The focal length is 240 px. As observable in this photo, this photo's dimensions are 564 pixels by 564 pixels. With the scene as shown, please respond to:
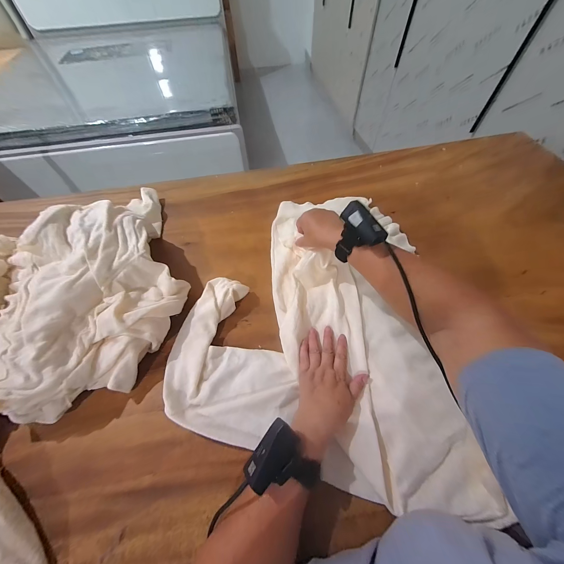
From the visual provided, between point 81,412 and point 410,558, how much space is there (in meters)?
0.454

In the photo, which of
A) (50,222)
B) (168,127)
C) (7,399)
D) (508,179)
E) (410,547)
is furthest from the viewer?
(168,127)

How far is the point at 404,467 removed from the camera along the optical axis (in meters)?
0.310

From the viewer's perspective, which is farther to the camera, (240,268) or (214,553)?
(240,268)

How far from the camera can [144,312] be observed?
0.379 m

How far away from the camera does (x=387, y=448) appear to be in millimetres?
326

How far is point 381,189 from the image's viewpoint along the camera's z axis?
2.102 ft

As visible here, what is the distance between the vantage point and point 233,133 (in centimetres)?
128.9

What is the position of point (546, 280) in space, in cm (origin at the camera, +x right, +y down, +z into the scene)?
(50.8, -0.3, 45.9)

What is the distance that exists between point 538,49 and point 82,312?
126.3 centimetres

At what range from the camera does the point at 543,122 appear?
691 mm

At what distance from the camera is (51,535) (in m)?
0.296

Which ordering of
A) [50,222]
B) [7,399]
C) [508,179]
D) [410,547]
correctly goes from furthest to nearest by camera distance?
[508,179], [50,222], [7,399], [410,547]

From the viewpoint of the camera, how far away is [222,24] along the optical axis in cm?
189.6

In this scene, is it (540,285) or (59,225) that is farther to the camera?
(540,285)

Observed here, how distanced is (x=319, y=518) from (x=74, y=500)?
12.70 inches

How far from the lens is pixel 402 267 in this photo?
31.8cm

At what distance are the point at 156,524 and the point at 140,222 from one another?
45.2 cm

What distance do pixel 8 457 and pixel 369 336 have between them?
22.45 inches

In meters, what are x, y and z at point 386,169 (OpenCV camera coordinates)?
(0.291, -0.313, 0.663)

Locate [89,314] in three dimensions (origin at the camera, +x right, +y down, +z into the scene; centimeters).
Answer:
(-30.1, 5.1, 37.3)

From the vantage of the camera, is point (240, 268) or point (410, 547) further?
point (240, 268)

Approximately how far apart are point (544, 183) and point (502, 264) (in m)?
0.298
